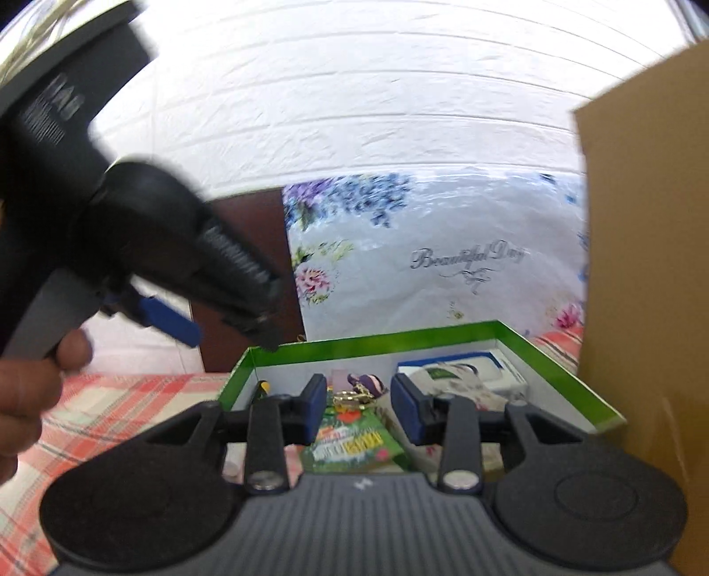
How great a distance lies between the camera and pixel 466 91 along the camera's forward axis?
1.297 ft

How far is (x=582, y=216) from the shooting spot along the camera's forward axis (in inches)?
16.65

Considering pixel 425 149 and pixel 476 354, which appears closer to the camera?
pixel 476 354

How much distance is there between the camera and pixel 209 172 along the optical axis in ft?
1.315

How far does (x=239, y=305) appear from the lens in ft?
0.381

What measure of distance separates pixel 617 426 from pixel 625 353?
0.054 m

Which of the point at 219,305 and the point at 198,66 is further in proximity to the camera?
the point at 198,66

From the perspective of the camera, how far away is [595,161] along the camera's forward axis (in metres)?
0.181

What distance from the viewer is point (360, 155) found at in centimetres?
41.1

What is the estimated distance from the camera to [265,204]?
40.2cm

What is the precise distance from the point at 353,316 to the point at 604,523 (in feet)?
1.319

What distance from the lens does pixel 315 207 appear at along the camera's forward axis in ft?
1.314

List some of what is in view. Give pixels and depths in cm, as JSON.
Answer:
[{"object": "box", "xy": [377, 344], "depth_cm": 33.4}, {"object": "green snack packet", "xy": [355, 443], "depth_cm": 18.6}]

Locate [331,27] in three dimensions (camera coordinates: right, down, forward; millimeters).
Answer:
(-49, -414, 358)

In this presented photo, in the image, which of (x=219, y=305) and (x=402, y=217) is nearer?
(x=219, y=305)

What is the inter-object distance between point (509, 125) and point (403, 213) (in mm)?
230

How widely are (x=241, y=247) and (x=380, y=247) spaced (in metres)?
0.327

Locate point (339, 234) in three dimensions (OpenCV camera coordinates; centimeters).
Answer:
(-3.1, -9.1, 40.8)
